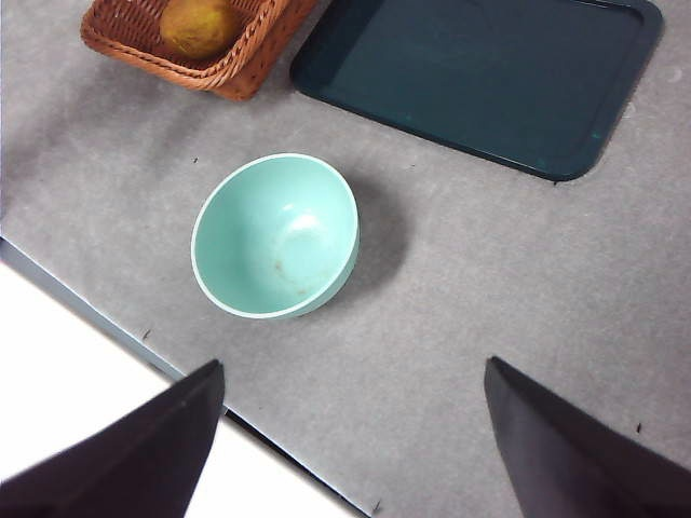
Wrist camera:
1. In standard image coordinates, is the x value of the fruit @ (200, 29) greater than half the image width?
no
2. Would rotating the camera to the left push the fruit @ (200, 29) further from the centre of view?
no
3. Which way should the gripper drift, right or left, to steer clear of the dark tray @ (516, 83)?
left
